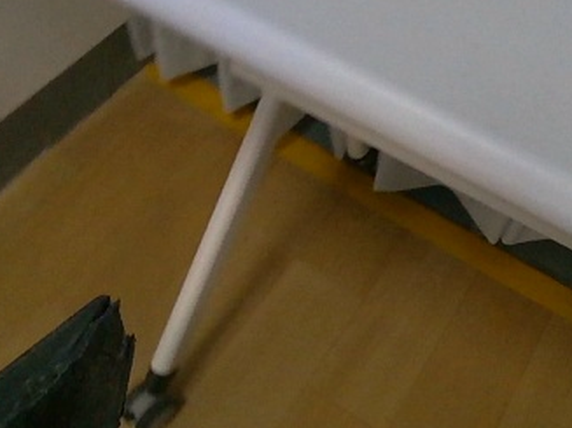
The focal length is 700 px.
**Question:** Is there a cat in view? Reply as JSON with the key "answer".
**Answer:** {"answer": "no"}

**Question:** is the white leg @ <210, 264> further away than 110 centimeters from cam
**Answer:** Nope

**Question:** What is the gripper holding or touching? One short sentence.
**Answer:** The gripper doesn't appear to be holding or touching anything.

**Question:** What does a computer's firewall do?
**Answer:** Filters network traffic

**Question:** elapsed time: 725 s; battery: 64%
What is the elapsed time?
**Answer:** 725 s

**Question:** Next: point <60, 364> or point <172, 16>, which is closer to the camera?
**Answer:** Looks like point <60, 364>.

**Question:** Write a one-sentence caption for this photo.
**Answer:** A white table with a slanted leg and a dark caster stands on a wood-look floor.

